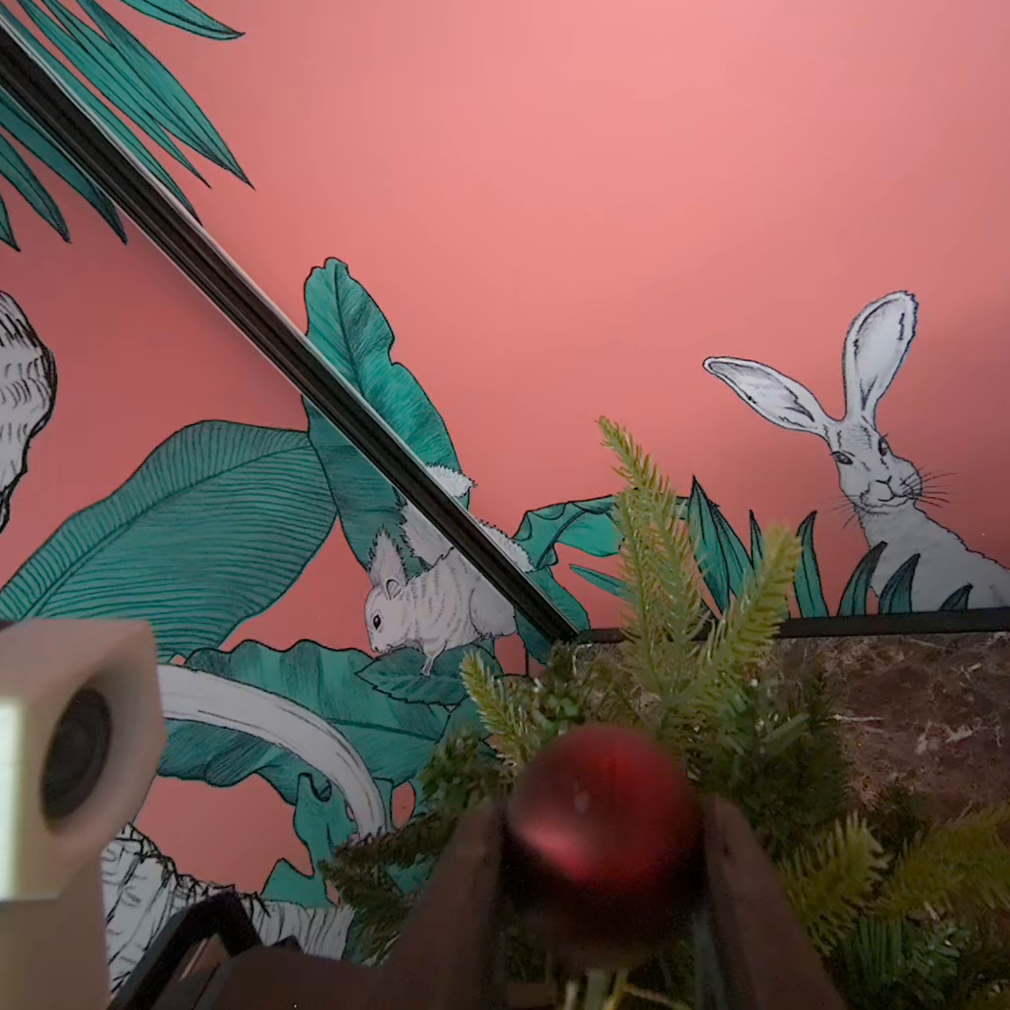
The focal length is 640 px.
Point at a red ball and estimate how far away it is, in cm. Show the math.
Position in the image: (607, 822)
Opposite edges: (510, 846), (701, 846)
Span in the image = 701 − 510 = 191 px
Actual span ≈ 2.4 cm
Depth = focal length × actual span ÷ span in the image = 640 × 2.4 ÷ 191 = 8.0 cm
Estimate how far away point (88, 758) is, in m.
0.095
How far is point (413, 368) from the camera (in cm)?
69.4
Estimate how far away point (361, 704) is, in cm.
73.8
